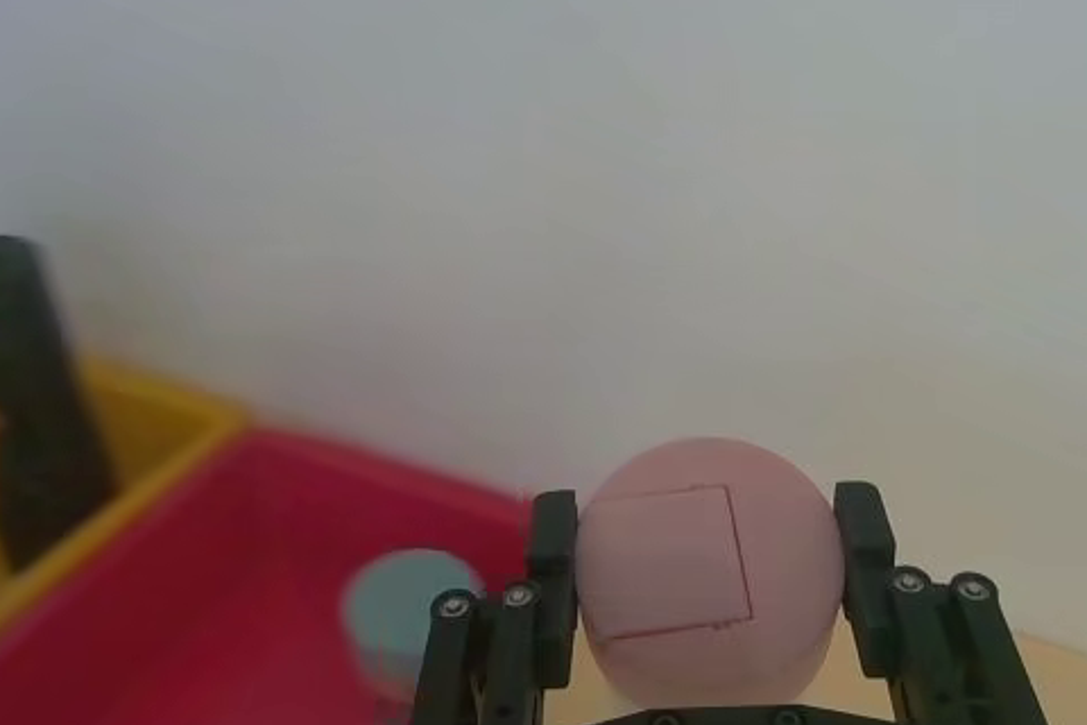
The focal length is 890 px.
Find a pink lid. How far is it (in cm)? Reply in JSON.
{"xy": [709, 560], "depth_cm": 16.0}
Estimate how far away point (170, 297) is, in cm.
43.4
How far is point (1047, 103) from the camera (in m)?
0.24
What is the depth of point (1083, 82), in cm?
23.6
